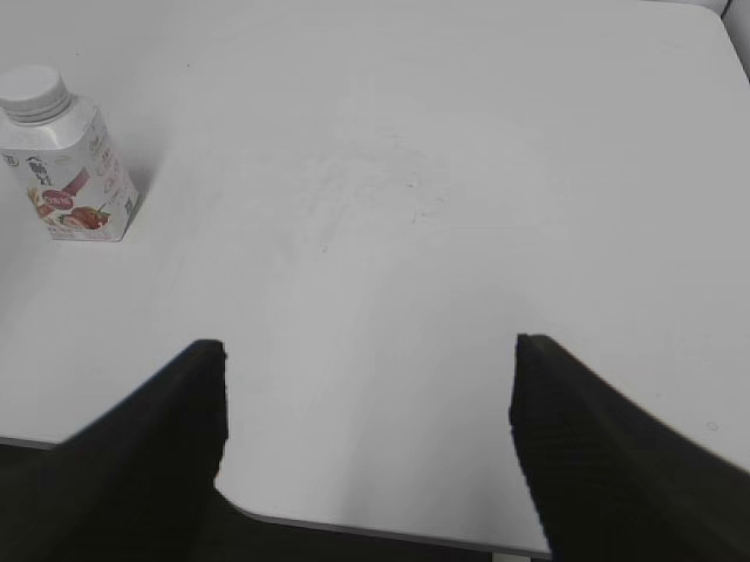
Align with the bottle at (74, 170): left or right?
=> left
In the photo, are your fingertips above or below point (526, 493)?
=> above
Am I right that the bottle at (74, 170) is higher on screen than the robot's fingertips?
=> yes
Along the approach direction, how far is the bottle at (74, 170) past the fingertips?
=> 282 mm
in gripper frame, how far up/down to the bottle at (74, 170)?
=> down by 32 mm
